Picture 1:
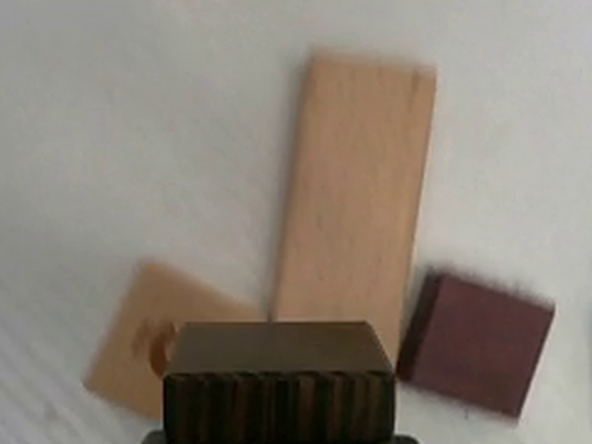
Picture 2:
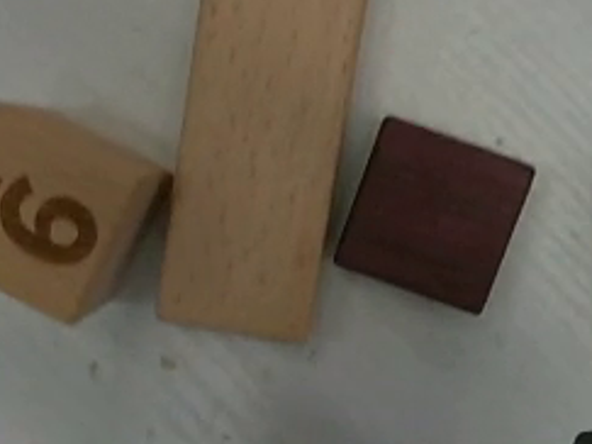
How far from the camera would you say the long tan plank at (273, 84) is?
171 mm

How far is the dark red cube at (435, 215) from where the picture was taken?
173 mm

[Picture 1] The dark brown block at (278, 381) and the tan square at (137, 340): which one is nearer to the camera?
the dark brown block

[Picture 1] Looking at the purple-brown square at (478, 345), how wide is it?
31 mm

